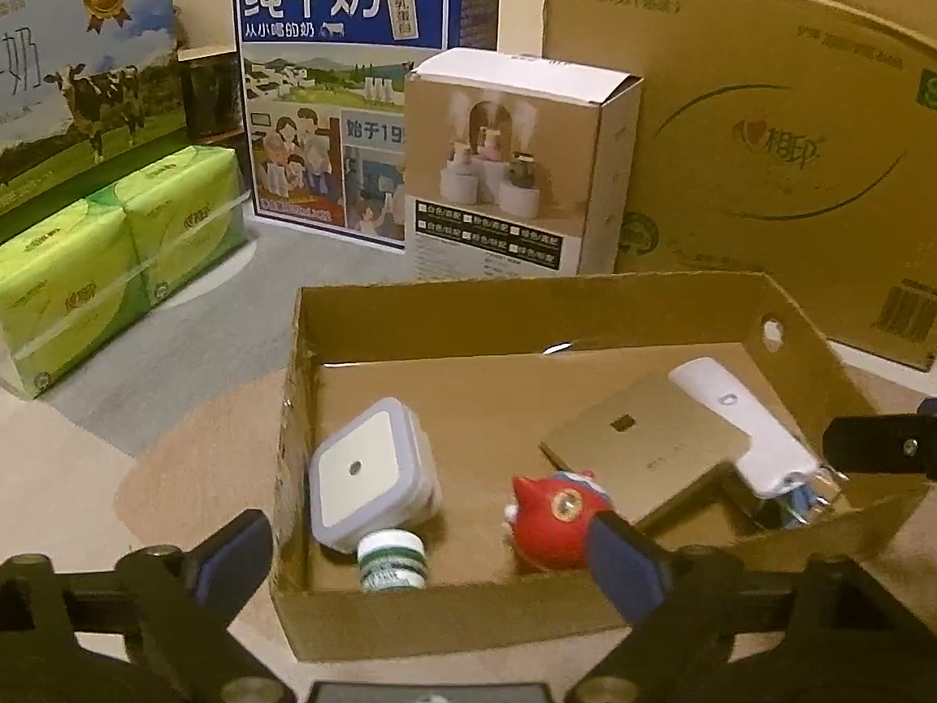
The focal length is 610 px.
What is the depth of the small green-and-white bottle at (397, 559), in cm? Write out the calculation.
Physical size ~ 3.1 cm
Opposite edges: (357, 565), (426, 555)
Apparent size = sqrt((426 - 357)**2 + (565 - 555)**2) = 70 px
Distance from the camera = focal length * physical size / apparent size = 610 * 3.1 / 70 = 27.0 cm
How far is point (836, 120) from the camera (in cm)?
34.7
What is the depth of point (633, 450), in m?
0.31
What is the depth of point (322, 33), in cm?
44.4
